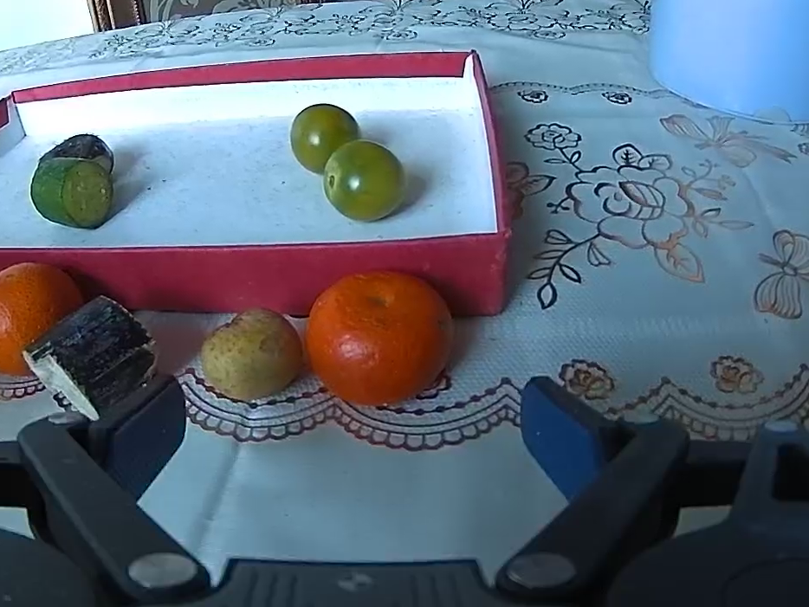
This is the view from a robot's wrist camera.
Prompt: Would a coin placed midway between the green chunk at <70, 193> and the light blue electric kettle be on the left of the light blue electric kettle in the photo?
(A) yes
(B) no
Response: (A) yes

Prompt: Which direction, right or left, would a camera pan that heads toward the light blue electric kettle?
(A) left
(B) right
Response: (B) right

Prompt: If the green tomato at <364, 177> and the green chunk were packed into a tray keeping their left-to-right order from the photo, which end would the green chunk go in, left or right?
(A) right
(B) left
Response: (B) left

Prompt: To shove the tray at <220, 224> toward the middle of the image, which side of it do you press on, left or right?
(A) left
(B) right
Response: (A) left

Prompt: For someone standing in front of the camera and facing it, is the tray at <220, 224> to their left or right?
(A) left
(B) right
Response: (B) right

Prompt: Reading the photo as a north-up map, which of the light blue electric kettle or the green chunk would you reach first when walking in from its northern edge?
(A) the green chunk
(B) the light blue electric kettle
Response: (B) the light blue electric kettle

